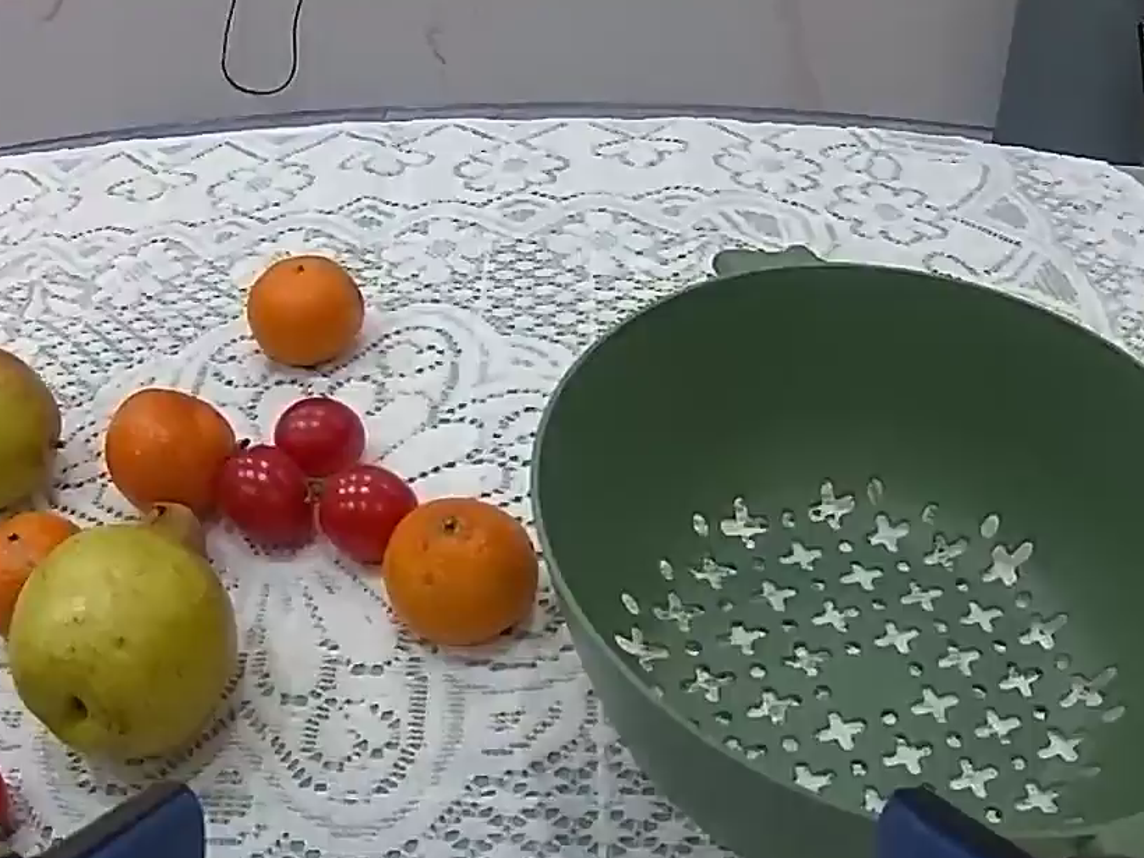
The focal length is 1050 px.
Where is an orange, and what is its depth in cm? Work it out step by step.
Location: (462, 560)
Endpoints: (460, 498), (460, 645)
Span in the image = 645 - 498 = 147 px
True span ~ 4.2 cm
Distance from the camera = focal length * true span / span in the image = 1050 * 4.2 / 147 = 30.0 cm
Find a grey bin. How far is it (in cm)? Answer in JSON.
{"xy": [1098, 0], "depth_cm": 112.6}
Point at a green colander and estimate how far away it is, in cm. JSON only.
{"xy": [865, 535], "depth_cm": 33.5}
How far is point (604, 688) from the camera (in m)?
0.220
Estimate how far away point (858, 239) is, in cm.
47.4
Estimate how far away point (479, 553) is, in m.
0.292
